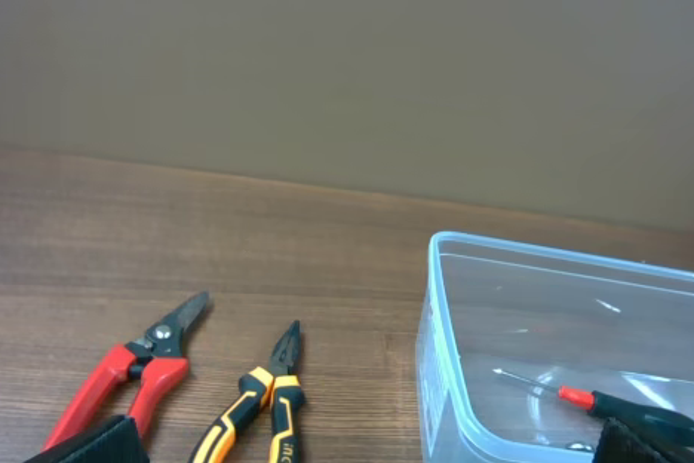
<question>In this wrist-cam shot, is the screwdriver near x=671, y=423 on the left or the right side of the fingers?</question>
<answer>Should be right.</answer>
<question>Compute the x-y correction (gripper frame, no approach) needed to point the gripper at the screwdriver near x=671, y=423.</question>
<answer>Move 0.209 meters right and 0.173 meters down.</answer>
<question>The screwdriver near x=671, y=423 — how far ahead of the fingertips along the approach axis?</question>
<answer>I'd say 0.183 meters.</answer>
